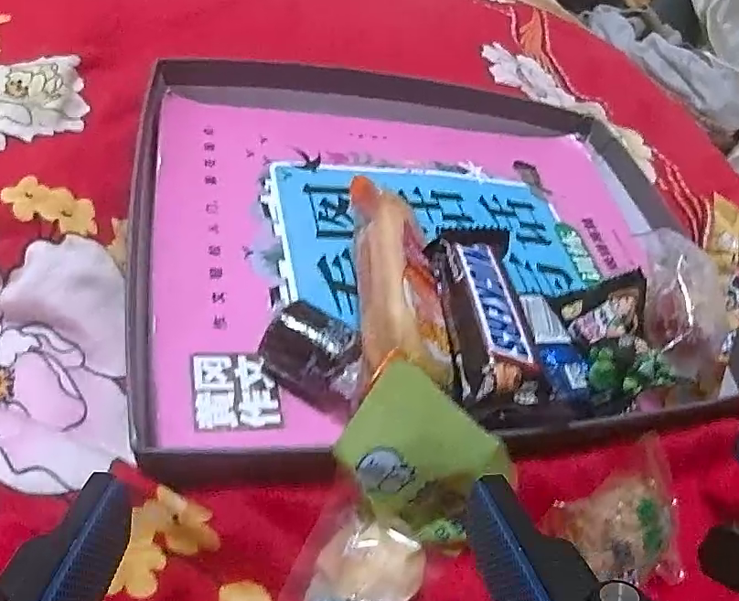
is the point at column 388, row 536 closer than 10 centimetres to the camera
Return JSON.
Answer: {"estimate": false}
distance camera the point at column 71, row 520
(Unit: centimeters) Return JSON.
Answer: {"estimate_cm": 8.6}
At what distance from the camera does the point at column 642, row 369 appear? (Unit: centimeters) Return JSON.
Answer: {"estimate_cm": 21.7}
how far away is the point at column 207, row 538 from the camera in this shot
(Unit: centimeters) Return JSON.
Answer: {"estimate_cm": 15.0}
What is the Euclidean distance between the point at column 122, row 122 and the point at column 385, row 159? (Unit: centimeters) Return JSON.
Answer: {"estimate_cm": 14.7}
